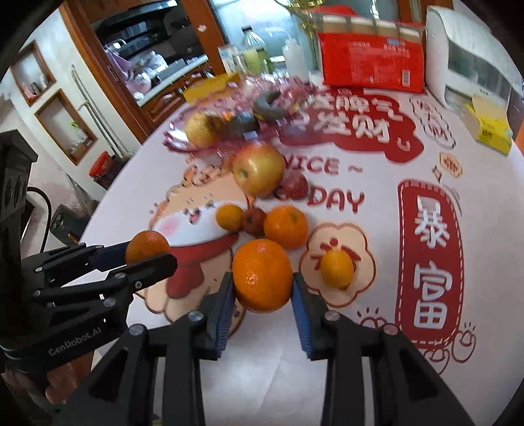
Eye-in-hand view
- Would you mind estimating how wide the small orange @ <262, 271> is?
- 0.034 m
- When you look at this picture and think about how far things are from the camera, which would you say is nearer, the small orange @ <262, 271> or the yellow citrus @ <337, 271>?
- The small orange
